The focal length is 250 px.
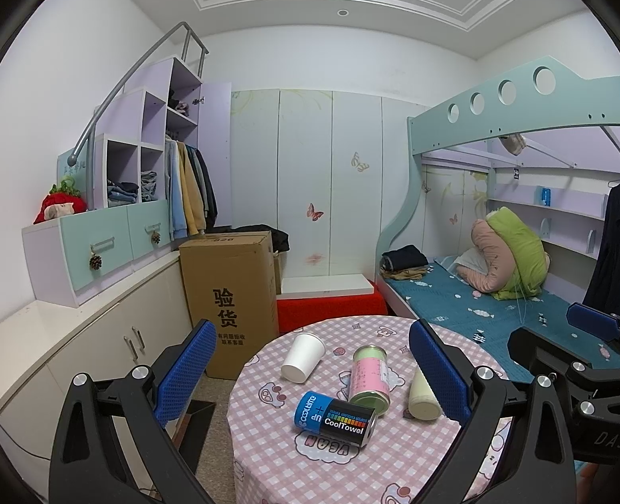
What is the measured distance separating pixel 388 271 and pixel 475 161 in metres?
1.312

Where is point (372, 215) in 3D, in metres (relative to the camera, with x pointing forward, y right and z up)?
(1.827, 0.476, 0.280)

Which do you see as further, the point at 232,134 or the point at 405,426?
the point at 232,134

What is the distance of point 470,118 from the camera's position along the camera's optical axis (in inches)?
36.47

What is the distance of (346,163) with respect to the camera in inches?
67.75

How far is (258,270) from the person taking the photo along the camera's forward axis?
1.119 m

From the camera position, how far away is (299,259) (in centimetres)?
186.7

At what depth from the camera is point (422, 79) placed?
1568mm

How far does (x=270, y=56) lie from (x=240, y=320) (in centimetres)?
190.9

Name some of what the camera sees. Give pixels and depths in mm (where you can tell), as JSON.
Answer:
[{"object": "round table", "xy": [392, 466]}, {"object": "white paper cup", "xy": [303, 357], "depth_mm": 432}]

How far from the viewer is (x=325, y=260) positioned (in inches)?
74.14

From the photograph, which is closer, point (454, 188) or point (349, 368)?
point (349, 368)

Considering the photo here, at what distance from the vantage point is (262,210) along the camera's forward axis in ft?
5.769

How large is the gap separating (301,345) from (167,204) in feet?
3.593

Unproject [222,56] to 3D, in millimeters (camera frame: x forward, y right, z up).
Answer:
(1417, -708, 1570)

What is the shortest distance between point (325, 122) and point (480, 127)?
3.625 feet

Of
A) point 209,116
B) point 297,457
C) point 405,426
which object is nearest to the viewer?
point 297,457

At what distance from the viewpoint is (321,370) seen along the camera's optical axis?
461 mm
